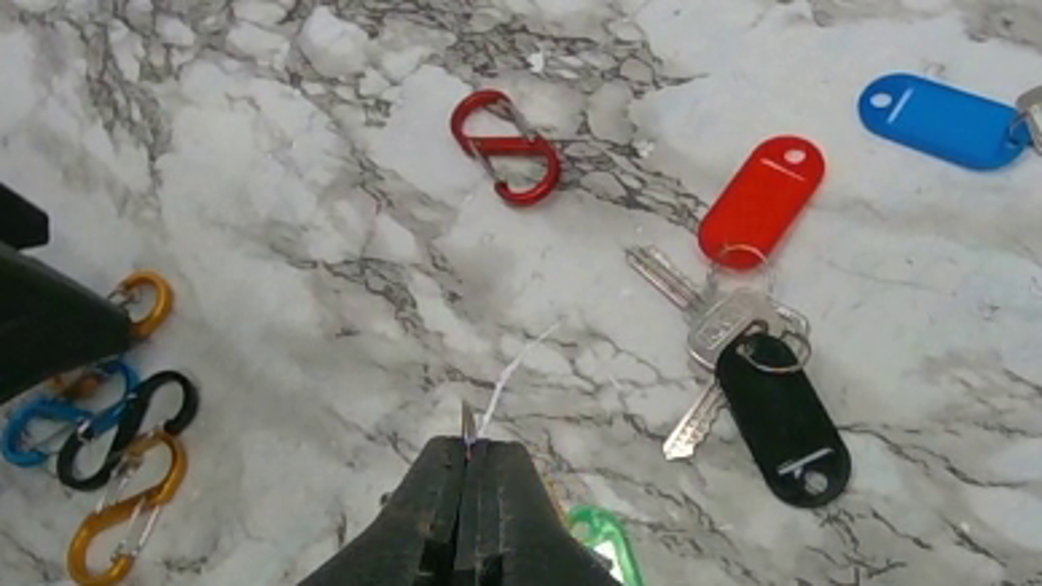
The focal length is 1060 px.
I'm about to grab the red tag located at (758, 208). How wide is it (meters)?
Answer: approximately 0.021m
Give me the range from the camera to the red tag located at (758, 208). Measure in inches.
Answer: approximately 11.9in
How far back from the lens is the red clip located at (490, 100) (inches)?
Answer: approximately 13.8in
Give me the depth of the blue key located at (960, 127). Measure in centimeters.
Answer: approximately 29.7cm
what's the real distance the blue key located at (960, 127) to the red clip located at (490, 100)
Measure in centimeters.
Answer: approximately 14.6cm
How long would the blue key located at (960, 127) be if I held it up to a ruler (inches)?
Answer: approximately 1.9in
